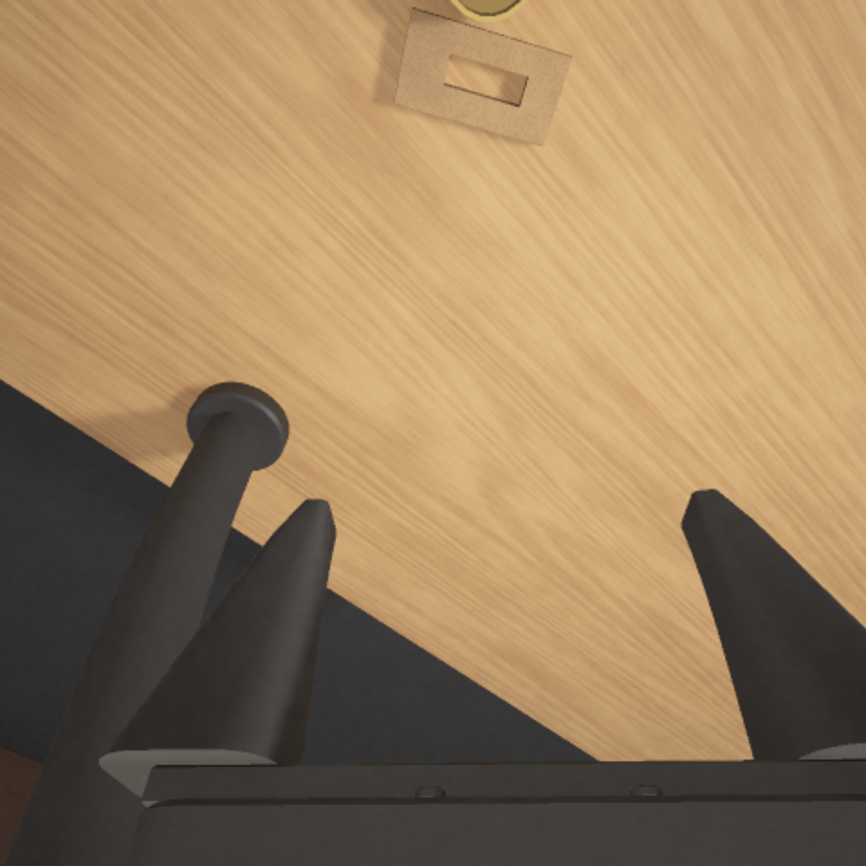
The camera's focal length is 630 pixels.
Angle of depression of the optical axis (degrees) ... 54
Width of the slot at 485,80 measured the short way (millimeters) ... 18
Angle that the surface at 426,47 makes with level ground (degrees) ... 0
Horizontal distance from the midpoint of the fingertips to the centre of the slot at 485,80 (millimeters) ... 51
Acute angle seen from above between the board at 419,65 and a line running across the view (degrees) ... 14
